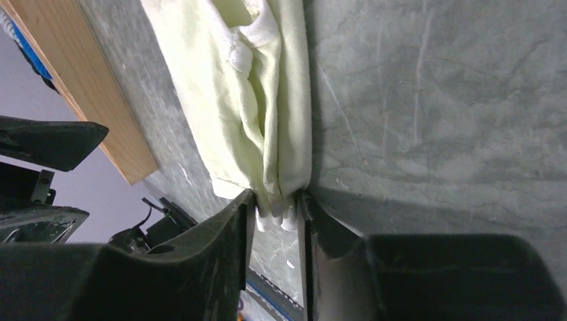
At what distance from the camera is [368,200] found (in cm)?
11.6

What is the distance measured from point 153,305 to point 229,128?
0.290 feet

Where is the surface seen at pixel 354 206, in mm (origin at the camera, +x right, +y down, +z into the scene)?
(28, 20, 124)

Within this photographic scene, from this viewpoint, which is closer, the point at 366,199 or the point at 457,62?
the point at 457,62

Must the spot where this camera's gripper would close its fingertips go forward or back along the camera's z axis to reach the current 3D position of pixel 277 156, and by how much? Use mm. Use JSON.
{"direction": "back", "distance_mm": 25}

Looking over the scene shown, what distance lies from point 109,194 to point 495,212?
873 millimetres

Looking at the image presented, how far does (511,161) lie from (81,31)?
1.197 ft

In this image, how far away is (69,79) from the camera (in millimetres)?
305

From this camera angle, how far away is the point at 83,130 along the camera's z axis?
20.0cm

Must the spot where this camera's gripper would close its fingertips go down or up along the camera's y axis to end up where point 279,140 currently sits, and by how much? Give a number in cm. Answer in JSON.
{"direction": "up", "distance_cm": 2.6}

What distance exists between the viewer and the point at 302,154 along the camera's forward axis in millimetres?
118

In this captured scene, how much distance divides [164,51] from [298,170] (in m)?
0.08

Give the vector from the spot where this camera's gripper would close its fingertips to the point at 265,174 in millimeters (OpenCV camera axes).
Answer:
(-4, -12, -23)

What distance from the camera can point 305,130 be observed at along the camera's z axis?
11.1 centimetres

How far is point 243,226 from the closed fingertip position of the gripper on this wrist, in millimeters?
37

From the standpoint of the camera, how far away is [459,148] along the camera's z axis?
7.5 cm

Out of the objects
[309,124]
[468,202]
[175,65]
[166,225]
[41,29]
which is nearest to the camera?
[468,202]

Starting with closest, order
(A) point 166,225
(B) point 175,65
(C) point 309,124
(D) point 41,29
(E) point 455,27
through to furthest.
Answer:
(E) point 455,27 < (C) point 309,124 < (B) point 175,65 < (D) point 41,29 < (A) point 166,225

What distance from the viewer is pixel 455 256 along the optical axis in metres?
0.03

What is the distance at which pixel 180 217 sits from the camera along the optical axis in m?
0.56

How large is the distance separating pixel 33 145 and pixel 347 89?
0.750ft

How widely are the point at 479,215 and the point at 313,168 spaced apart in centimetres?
6.7

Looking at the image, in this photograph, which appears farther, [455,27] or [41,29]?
[41,29]

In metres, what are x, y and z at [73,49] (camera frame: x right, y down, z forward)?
(-0.220, -0.111, 0.292)

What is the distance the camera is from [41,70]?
15.60 inches

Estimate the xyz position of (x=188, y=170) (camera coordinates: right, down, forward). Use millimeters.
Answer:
(-111, 12, 321)

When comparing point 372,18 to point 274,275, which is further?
point 274,275
